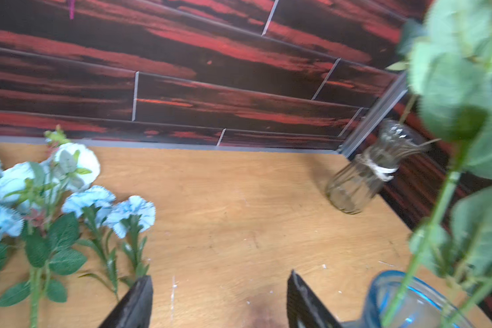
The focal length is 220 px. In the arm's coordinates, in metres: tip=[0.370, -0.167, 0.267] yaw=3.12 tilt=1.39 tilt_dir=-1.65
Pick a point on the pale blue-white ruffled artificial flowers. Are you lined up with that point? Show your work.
Pale blue-white ruffled artificial flowers: at (7, 180)
Going straight down, the gripper lands: below the image
Gap right in the image ≈ -0.227 m
Gap up in the image ≈ 0.170 m
Image right, in the arm's axes = (cos(yaw), sin(yaw)) = (cos(3.12), sin(3.12)) = (-1.000, 0.022)
Image up, in the arm's axes = (-sin(yaw), cos(yaw)) = (-0.022, -1.000)
Move = gap right · image right + gap up · image up = -0.227 · (-1.000, 0.022) + 0.170 · (-0.022, -1.000) = (0.223, -0.175) m
Goal = tip + move = (0.370, -0.167) + (0.223, -0.175) = (0.593, -0.342) m
Distance to move = √(0.223² + (-0.175)²) = 0.283 m
Lined up (within 0.02 m)? 0.283 ≥ 0.02, so no
